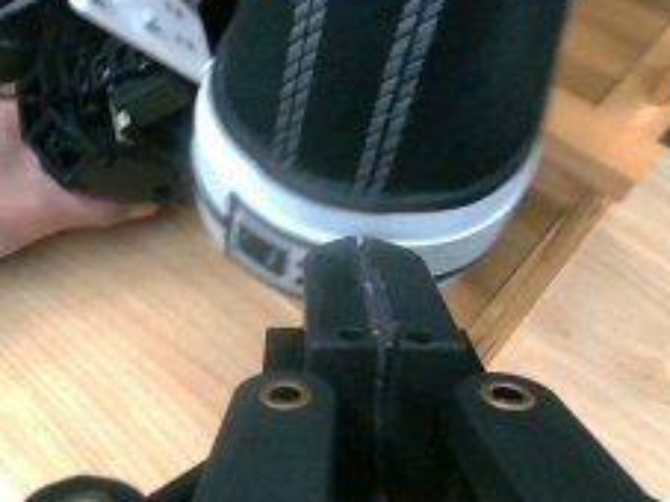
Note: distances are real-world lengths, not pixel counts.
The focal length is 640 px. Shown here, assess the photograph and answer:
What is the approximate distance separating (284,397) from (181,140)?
0.826ft

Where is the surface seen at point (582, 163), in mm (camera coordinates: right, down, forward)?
(70, -25, 188)

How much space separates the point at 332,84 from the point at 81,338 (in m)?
0.266

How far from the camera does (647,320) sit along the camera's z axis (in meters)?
0.391

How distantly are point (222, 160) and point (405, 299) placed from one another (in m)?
0.075

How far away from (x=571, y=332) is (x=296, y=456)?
1.136ft

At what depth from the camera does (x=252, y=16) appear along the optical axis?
0.448 ft

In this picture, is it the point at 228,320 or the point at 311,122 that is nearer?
the point at 311,122

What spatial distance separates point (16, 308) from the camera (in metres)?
0.340

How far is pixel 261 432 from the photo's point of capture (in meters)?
0.066

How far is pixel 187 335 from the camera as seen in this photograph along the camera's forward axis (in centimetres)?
34.5

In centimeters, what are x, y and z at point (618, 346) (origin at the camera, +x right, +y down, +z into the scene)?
(16.2, 5.5, 37.8)

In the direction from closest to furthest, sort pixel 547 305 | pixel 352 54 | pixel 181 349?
pixel 352 54
pixel 181 349
pixel 547 305

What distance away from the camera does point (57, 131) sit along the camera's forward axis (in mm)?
273

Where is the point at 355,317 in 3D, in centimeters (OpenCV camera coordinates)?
(0.3, 0.9, 8.7)

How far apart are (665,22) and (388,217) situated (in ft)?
0.532

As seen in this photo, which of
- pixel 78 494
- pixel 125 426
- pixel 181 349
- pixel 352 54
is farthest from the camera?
pixel 181 349

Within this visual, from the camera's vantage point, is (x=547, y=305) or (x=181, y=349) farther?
(x=547, y=305)

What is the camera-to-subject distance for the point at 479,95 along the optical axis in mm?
136

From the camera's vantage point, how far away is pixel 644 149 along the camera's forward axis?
0.188 metres

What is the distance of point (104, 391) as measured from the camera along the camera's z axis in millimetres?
320

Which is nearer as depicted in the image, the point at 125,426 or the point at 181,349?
the point at 125,426

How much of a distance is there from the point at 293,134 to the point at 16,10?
0.206m
